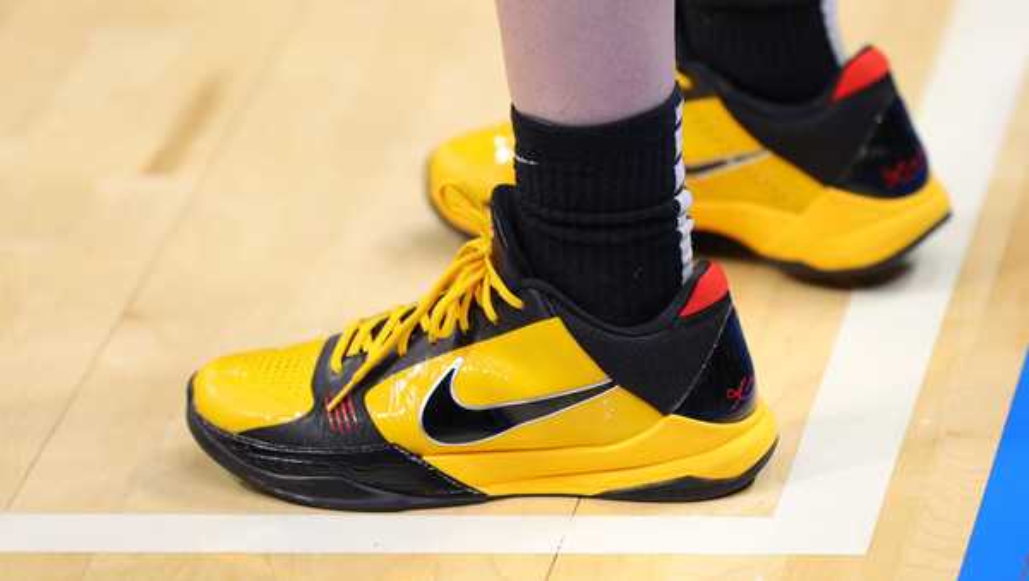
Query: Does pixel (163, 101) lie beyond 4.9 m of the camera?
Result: nope
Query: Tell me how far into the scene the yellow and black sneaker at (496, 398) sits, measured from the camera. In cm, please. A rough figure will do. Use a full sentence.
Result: From the viewpoint of this photo, the yellow and black sneaker at (496, 398) is 147 cm away.
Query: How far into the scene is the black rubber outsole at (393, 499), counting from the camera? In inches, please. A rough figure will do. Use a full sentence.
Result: The distance from the camera to the black rubber outsole at (393, 499) is 60 in.
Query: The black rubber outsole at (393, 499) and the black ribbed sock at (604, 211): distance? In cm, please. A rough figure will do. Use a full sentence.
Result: Measured point to point, the black rubber outsole at (393, 499) and the black ribbed sock at (604, 211) are 21 cm apart.
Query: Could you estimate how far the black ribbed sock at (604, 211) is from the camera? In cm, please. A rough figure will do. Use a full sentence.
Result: From the viewpoint of this photo, the black ribbed sock at (604, 211) is 143 cm away.
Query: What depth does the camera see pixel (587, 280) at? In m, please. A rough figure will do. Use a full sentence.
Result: The estimated depth of pixel (587, 280) from the camera is 1.45 m.
